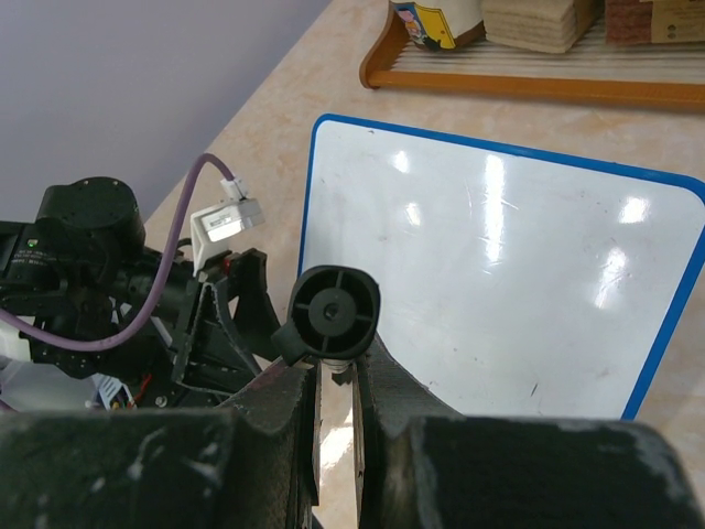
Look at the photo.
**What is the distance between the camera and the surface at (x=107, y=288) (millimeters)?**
357

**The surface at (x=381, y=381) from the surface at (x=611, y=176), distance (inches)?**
7.9

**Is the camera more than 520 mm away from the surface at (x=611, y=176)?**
no

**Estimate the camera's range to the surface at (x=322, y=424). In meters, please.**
0.410

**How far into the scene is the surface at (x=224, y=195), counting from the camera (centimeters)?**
66.3

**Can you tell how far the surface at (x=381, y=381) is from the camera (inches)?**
3.7

